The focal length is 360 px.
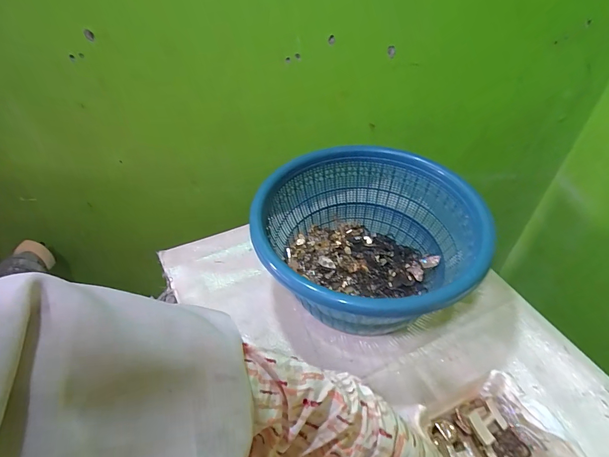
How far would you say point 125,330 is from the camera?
212 mm

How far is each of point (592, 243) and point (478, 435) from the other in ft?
2.99

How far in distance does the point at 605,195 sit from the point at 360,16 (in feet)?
2.79

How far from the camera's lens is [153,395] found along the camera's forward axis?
0.21 m

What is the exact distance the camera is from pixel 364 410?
0.32m

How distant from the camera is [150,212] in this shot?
1.24 meters

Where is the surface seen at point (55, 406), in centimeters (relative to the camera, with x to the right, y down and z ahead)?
(-11.7, 8.4, 16.8)

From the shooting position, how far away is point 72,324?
0.619ft

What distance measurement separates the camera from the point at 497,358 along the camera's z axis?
0.60 metres

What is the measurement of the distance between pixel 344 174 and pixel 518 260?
3.331ft

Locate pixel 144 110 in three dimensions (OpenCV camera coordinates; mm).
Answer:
(-466, -342, 1036)

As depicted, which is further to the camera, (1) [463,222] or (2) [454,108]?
(2) [454,108]

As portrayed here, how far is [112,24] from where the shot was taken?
80.8cm

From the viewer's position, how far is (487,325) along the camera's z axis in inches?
25.74

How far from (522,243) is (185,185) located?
4.167 feet

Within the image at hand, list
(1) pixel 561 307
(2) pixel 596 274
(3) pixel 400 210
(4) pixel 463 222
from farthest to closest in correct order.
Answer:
(1) pixel 561 307
(2) pixel 596 274
(3) pixel 400 210
(4) pixel 463 222

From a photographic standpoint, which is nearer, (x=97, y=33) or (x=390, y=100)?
(x=97, y=33)

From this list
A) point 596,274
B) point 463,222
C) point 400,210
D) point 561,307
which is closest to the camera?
point 463,222

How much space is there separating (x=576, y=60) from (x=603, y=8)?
124mm

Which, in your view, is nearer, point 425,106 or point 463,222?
point 463,222

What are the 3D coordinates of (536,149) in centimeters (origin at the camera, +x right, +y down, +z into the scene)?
(73.7, -25.3, 113.6)

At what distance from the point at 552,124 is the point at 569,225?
0.34 meters

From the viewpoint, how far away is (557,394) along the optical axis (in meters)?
0.56
